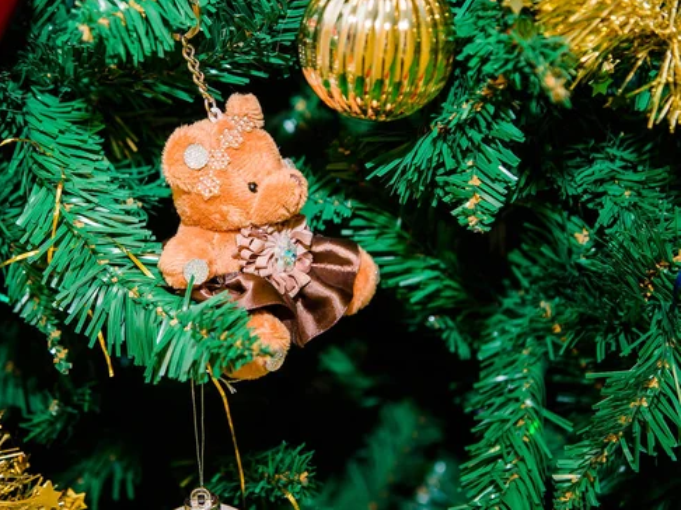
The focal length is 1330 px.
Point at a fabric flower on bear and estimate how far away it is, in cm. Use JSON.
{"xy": [278, 254], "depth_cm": 49.5}
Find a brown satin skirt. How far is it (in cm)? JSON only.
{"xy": [308, 299], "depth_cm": 50.3}
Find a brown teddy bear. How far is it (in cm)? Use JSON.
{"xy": [257, 234], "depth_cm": 49.4}
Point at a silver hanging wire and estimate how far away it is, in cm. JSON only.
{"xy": [192, 55], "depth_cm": 48.7}
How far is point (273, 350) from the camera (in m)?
0.466
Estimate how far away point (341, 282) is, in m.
0.504
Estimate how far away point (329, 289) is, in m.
0.502
